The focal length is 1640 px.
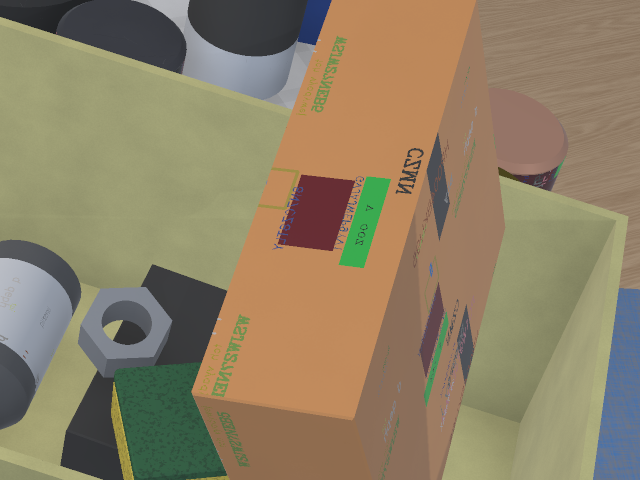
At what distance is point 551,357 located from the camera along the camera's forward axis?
901 millimetres

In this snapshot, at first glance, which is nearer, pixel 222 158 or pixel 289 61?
pixel 222 158

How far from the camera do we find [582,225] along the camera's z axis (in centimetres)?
83.4

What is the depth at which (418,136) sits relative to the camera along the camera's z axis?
25.16 inches

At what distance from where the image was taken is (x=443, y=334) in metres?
0.695

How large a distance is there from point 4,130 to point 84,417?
18.6cm

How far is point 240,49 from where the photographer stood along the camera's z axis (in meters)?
1.062

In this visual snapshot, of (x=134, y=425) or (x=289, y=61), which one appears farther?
(x=289, y=61)

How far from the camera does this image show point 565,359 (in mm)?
848

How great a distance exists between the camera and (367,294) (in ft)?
1.963

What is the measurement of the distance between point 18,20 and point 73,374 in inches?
11.29

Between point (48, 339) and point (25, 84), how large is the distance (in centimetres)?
13.4

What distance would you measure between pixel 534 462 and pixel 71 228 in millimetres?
288

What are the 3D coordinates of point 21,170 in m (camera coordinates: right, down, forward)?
(-0.164, -0.038, 0.898)

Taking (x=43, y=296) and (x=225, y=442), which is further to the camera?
(x=43, y=296)

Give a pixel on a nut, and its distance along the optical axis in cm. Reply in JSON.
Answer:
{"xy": [130, 310], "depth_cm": 80.5}

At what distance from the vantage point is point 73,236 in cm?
92.3

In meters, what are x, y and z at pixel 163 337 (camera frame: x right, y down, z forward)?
(-0.076, 0.047, 0.790)
